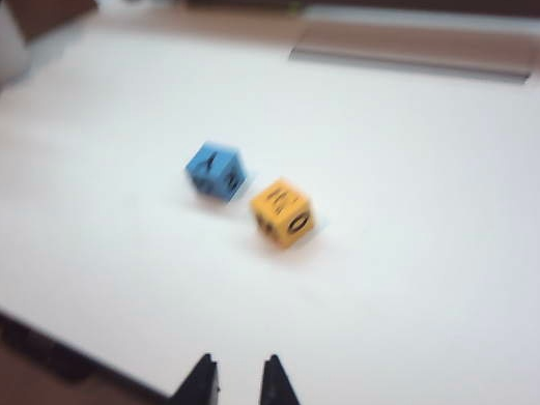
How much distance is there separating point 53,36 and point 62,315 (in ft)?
2.371

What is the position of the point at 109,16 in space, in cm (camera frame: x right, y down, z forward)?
(-35.2, -40.9, 104.0)

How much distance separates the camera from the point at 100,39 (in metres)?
0.972

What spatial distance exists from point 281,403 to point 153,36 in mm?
957

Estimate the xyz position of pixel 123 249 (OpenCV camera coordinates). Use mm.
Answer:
(-179, 57, 588)

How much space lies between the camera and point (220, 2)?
0.978 m

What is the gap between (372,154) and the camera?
60.6 centimetres

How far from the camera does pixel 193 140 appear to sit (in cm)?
70.0

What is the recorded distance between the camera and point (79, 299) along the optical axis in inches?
21.72

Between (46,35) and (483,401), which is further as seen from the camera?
(46,35)

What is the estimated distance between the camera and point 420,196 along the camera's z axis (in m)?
0.547

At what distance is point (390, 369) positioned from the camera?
42.9 cm

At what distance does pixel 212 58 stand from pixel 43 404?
104.9 cm

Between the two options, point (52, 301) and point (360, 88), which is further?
point (360, 88)

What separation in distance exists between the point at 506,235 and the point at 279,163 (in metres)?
0.288

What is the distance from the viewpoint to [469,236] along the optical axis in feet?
1.637

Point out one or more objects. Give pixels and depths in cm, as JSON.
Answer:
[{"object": "blue block", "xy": [217, 171], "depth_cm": 57.1}]
